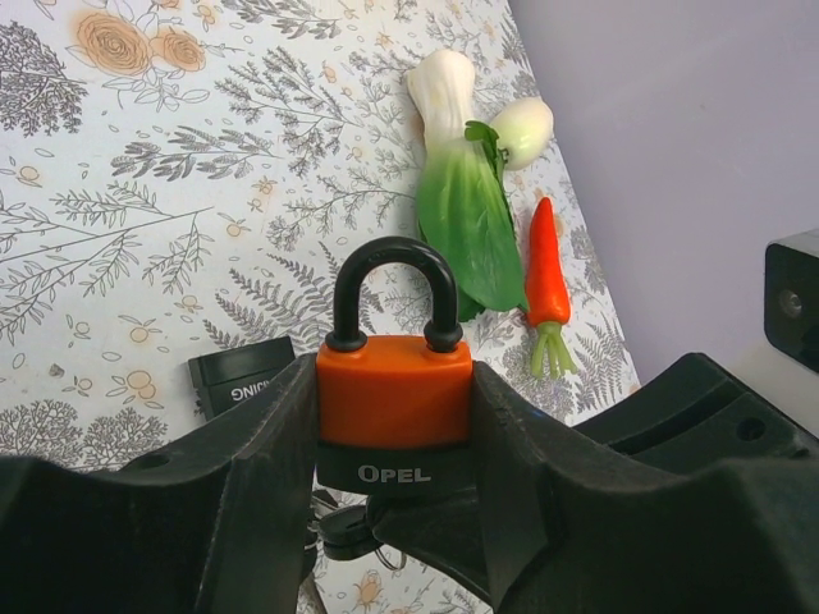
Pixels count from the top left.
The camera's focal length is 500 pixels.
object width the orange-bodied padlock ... 0.040 m
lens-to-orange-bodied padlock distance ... 0.129 m
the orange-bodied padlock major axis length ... 0.070 m
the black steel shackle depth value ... 0.126 m
